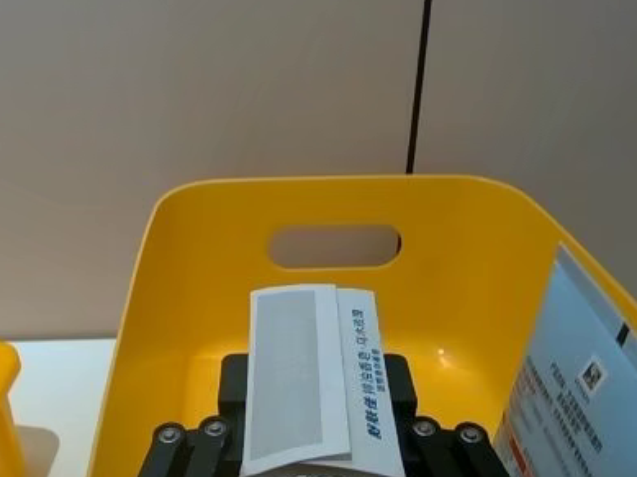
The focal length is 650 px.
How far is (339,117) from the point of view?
0.368 metres

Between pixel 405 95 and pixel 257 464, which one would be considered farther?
pixel 405 95

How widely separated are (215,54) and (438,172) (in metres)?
0.149

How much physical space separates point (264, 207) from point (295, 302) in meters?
0.205

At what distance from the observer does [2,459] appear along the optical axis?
0.952 ft

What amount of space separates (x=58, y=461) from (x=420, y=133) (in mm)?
270

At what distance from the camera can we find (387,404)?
150 mm

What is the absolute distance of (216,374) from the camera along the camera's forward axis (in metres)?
0.391

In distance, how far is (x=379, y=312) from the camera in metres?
0.411

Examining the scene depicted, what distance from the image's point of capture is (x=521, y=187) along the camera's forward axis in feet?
1.328

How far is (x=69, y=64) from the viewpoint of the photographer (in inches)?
13.10

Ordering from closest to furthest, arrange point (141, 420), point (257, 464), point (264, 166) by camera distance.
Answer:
1. point (257, 464)
2. point (141, 420)
3. point (264, 166)

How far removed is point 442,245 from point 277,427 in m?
0.267

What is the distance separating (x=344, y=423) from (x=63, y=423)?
26.6 centimetres

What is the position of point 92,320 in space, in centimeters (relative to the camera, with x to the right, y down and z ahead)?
(-14.9, 5.4, 41.4)

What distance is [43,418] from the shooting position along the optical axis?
0.355 metres

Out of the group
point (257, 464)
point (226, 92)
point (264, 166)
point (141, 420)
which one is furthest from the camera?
point (264, 166)

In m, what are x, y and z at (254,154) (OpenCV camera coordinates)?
(-0.037, -0.048, 0.372)

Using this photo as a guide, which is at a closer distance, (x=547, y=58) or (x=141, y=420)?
(x=141, y=420)

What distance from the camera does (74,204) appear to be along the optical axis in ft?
1.221

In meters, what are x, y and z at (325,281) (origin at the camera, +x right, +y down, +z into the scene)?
(0.004, 0.026, 0.399)

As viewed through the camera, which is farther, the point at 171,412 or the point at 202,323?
the point at 202,323

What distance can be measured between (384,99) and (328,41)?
46mm
